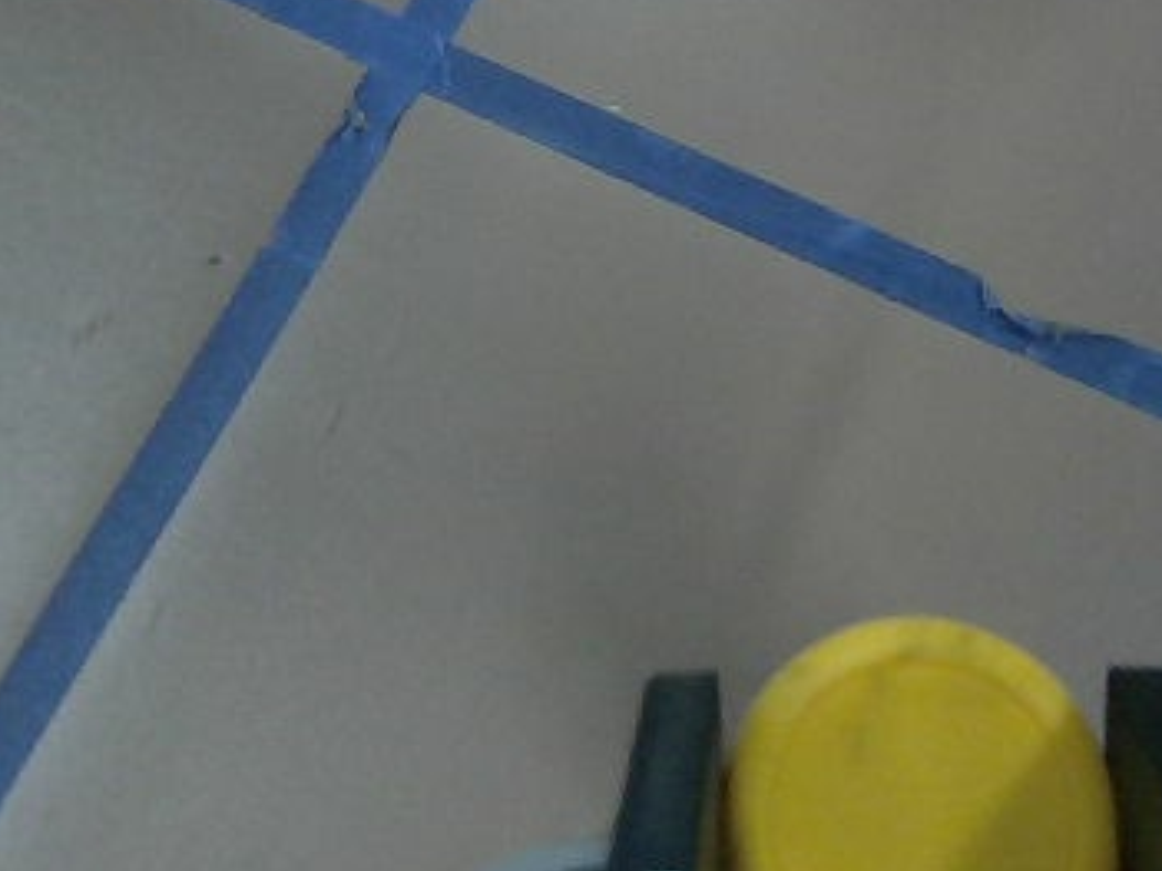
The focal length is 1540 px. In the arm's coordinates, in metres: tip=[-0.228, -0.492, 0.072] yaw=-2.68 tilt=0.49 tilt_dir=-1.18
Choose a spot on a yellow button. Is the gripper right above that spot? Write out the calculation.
Yellow button: at (918, 809)
Where the gripper would land: (911, 769)
Offset right in the picture: about -0.001 m
Offset up in the picture: about -0.004 m
Picture right, in the arm's axes = (cos(yaw), sin(yaw)) = (cos(-2.68), sin(-2.68)) = (-0.895, -0.445)
Picture up, in the arm's axes = (-sin(yaw), cos(yaw)) = (0.445, -0.895)
Move = offset right * picture right + offset up * picture up = -0.001 * (-0.895, -0.445) + (-0.004) * (0.445, -0.895) = (-0.001, 0.004) m
Goal = tip + move = (-0.228, -0.492) + (-0.001, 0.004) = (-0.229, -0.488) m
Length of the move = sqrt((-0.001)^2 + 0.004^2) = 0.004 m
Lined up (within 0.02 m)? 0.004 < 0.02, so yes
